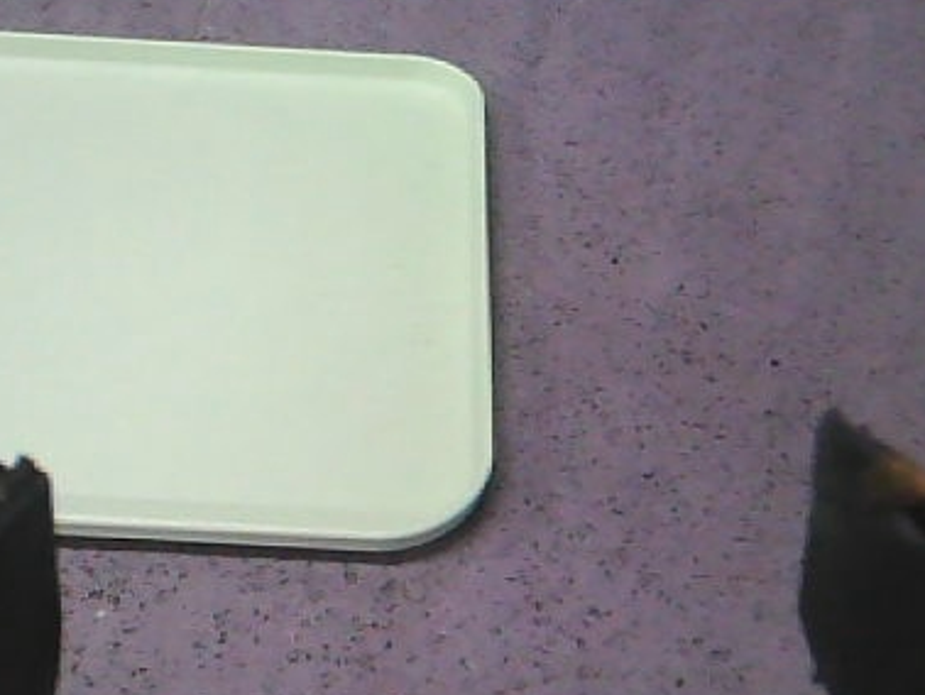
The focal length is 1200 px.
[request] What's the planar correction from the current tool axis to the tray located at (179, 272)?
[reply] Left: 8.4 cm; down: 10.2 cm.
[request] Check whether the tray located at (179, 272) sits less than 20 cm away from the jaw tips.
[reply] No.
